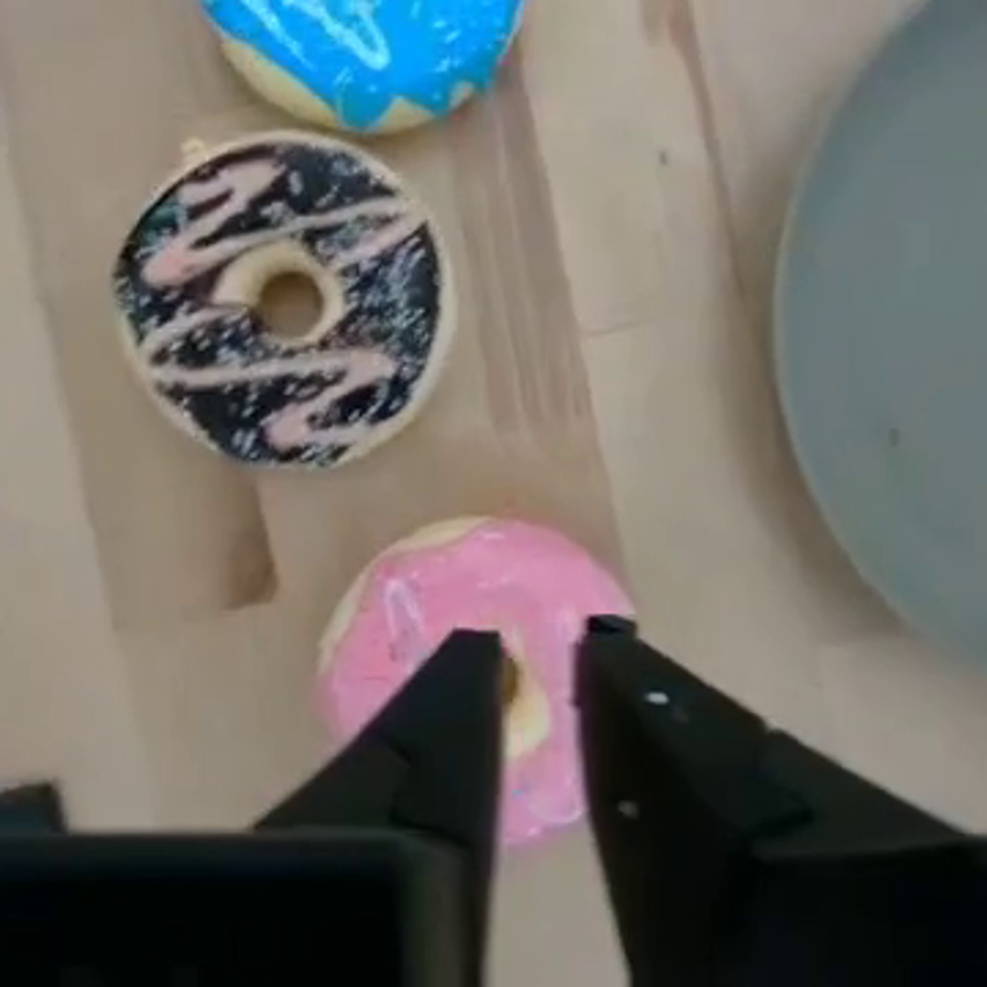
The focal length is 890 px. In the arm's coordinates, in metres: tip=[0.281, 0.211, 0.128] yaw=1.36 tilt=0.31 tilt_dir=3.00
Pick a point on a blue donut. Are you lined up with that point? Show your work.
Blue donut: pixel (387, 56)
Going straight down, the gripper lands at: (505, 552)
Error right in the picture ≈ -0.028 m
Error up in the picture ≈ 0.118 m
Picture right, in the arm's axes = (cos(yaw), sin(yaw)) = (cos(1.36), sin(1.36)) = (0.209, 0.978)
Picture up, in the arm's axes = (-sin(yaw), cos(yaw)) = (-0.978, 0.209)
Move = error right * picture right + error up * picture up = -0.028 * (0.209, 0.978) + 0.118 * (-0.978, 0.209) = (-0.121, -0.003) m
New position = tip + move = (0.281, 0.211) + (-0.121, -0.003) = (0.160, 0.208) m
Distance to move = sqrt((-0.121)^2 + (-0.003)^2) = 0.121 m
Lined up (within 0.02 m)? 0.121 >= 0.02, so no
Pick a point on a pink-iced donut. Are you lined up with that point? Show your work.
Pink-iced donut: pixel (486, 574)
Going straight down, the gripper lands at: (505, 552)
Error right in the picture ≈ -0.005 m
Error up in the picture ≈ -0.005 m
Picture right, in the arm's axes = (cos(yaw), sin(yaw)) = (cos(1.36), sin(1.36)) = (0.209, 0.978)
Picture up, in the arm's axes = (-sin(yaw), cos(yaw)) = (-0.978, 0.209)
Move = error right * picture right + error up * picture up = -0.005 * (0.209, 0.978) + (-0.005) * (-0.978, 0.209) = (0.004, -0.006) m
New position = tip + move = (0.281, 0.211) + (0.004, -0.006) = (0.285, 0.205) m
Distance to move = sqrt(0.004^2 + (-0.006)^2) = 0.007 m
Lined up (within 0.02 m)? 0.007 < 0.02, so yes
